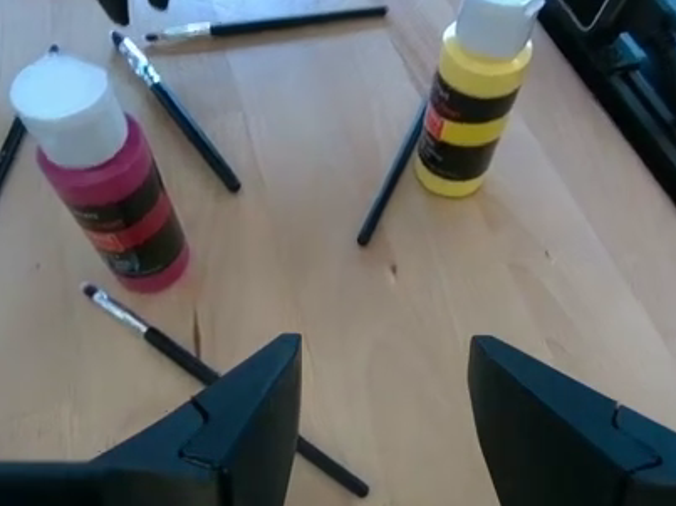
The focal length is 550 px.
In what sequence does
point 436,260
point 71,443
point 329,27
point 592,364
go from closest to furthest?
point 71,443
point 592,364
point 436,260
point 329,27

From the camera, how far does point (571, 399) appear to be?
2.95 inches

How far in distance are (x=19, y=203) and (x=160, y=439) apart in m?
0.233

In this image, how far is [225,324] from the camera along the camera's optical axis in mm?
223

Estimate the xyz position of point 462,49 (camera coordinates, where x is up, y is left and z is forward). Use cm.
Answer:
(7.7, -4.7, 20.5)

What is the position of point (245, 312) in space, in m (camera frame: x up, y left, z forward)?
(-0.025, 0.039, 0.226)

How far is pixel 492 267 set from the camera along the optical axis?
0.790 feet

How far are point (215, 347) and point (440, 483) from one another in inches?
3.94

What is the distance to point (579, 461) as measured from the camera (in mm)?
66

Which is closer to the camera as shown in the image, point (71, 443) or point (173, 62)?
point (71, 443)

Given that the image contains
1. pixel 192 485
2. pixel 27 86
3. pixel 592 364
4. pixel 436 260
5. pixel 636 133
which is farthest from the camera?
pixel 636 133

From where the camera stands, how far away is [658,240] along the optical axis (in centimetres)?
25.0

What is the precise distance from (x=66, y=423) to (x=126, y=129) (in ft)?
0.370

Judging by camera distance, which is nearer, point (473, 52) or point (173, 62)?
point (473, 52)

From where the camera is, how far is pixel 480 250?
0.245m

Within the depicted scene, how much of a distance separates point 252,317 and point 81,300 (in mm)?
73

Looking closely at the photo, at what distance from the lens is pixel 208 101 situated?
0.950 ft

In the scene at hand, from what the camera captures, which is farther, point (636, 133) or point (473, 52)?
point (636, 133)

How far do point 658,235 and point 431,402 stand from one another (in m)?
0.138

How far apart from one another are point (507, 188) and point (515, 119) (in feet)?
0.157

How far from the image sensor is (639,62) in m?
0.299

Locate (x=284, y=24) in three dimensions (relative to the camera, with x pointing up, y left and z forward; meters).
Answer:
(0.134, 0.032, 0.320)

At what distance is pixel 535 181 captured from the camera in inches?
10.51
